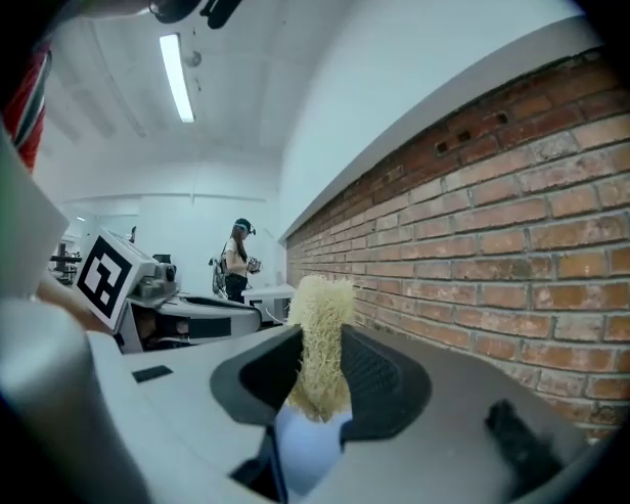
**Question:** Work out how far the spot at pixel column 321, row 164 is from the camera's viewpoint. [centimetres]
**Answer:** About 80.4 centimetres.

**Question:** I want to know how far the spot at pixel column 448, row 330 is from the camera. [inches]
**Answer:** About 12.0 inches.

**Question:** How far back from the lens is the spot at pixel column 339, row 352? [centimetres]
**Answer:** About 9.9 centimetres.

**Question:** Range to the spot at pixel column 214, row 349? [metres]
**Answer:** About 0.060 metres.

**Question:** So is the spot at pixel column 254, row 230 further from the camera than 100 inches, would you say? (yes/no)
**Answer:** No.

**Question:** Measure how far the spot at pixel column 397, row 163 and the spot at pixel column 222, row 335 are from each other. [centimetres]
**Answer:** About 67.1 centimetres.

